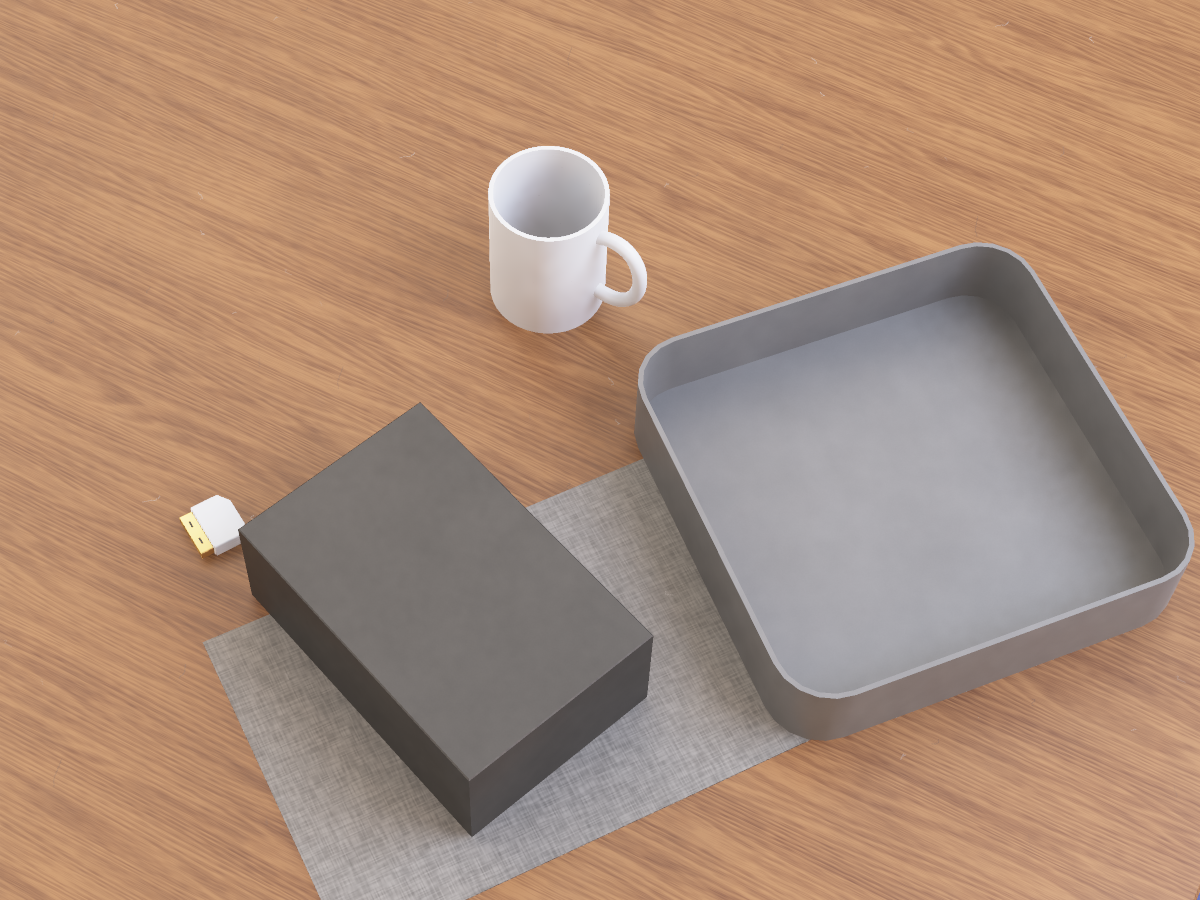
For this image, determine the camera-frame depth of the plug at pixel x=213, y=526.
4.7 ft.
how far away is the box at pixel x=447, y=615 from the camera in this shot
4.4 ft.
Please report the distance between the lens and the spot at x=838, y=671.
4.6 ft.
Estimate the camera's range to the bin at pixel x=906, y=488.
4.9 ft.
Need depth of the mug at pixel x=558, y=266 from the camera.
4.9 ft.
